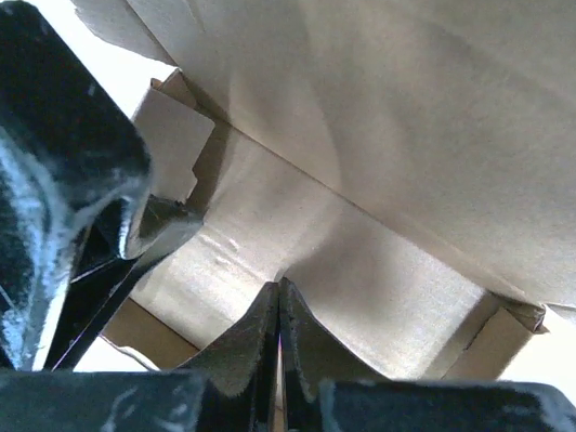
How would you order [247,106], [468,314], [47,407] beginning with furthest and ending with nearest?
[468,314] → [247,106] → [47,407]

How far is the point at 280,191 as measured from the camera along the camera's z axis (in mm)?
159

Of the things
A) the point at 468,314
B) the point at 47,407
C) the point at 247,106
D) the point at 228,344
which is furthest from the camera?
the point at 468,314

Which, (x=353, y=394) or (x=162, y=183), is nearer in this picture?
(x=353, y=394)

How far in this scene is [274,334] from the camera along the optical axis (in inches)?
3.56

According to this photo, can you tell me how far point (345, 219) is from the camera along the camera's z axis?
15.4 cm

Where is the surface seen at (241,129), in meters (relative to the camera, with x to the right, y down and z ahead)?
(-0.017, -0.031, 0.155)

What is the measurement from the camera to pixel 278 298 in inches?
4.79

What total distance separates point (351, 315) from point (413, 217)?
0.05m

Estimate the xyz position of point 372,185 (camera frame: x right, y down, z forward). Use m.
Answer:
(0.025, -0.009, 0.123)

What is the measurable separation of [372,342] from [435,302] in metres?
0.03

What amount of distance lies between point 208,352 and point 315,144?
0.221 feet

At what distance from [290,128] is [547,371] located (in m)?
0.12

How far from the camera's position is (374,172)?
0.373ft

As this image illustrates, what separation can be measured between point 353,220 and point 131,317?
3.82 inches

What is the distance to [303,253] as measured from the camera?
0.521 feet

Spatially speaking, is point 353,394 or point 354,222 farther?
point 354,222

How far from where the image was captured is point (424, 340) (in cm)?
15.3

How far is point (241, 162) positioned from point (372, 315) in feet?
0.25

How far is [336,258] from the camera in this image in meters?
0.16

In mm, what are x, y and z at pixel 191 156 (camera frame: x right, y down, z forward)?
(-35, -21, 154)

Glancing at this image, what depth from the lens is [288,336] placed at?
92 millimetres

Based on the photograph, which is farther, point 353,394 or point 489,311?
point 489,311
